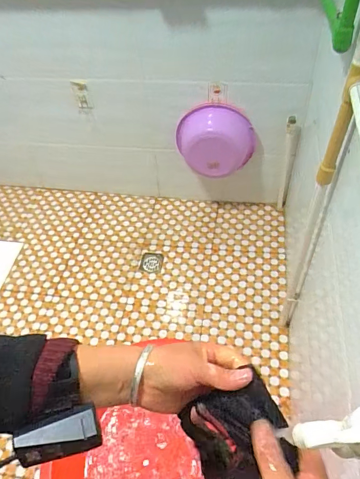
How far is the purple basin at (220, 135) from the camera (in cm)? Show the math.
Opposite edges: (175, 140), (256, 140)
Physical size: about 31.0 cm
Size in pixels = 256 - 175 = 81 px
Focal length: about 370 px
Depth = focal length * physical size / size in pixels = 370 * 31.0 / 81 = 141.6 cm
